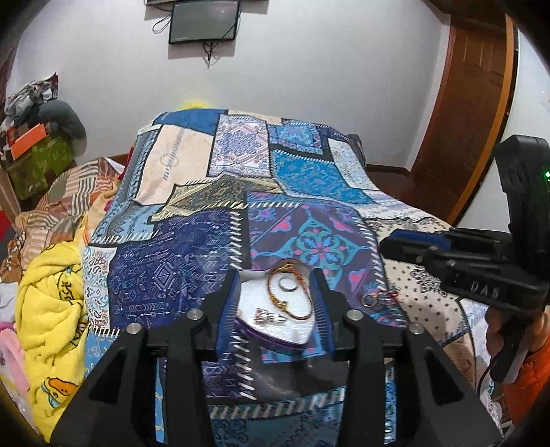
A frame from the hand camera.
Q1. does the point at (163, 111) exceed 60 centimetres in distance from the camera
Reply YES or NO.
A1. YES

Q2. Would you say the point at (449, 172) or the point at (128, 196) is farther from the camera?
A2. point at (449, 172)

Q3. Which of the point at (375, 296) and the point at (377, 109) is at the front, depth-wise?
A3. point at (375, 296)

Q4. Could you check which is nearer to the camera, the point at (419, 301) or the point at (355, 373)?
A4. point at (355, 373)

